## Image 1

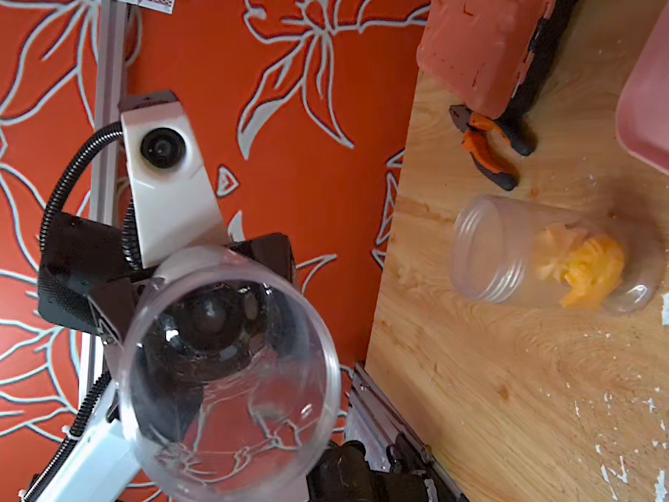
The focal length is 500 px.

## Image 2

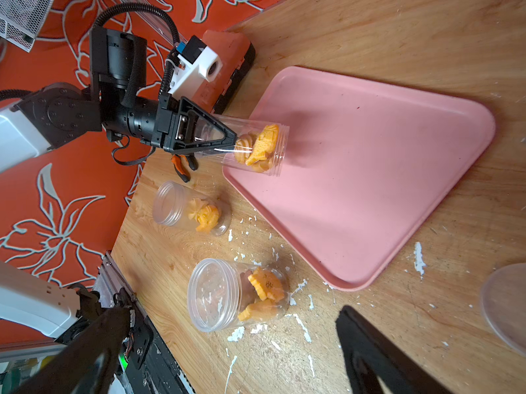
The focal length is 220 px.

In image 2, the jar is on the left.
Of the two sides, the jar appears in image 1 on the right.
